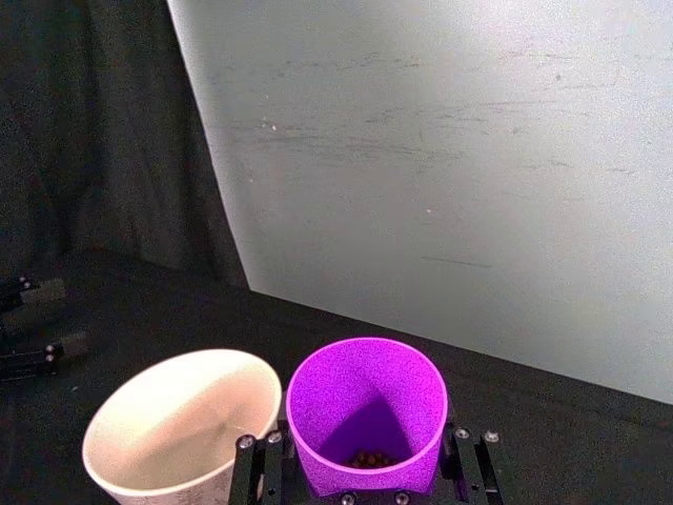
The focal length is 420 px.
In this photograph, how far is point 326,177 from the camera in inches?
31.98

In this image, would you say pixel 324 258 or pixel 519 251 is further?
pixel 324 258

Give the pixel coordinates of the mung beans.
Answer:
(368,459)

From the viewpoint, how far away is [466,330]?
0.79 metres

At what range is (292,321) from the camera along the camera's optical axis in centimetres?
51.9

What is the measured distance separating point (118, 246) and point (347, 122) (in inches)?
21.86

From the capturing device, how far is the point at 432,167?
27.27 inches

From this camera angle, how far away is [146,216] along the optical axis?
0.89m

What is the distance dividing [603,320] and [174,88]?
86.6 cm

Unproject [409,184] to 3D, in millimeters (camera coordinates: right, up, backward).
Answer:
(129, 120, -727)

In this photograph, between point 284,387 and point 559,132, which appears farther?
point 559,132

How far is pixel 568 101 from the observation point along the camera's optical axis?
55.7 centimetres

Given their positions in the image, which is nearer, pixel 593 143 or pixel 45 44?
pixel 593 143

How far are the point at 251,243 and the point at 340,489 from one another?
2.998 ft

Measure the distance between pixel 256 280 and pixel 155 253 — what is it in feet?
0.82

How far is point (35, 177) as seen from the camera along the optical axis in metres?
0.77

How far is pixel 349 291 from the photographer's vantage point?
35.50 inches

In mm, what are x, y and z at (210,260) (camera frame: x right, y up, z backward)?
(-277, -16, -919)
